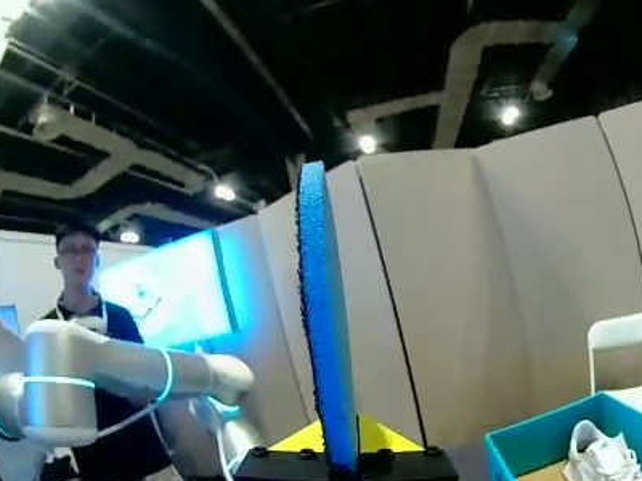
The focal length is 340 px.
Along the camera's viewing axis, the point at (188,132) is 4.5 metres out.
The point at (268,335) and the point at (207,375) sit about 1.5 metres from each other.
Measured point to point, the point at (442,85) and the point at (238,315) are 4.6 metres apart.
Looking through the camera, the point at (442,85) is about 4.7 metres away.
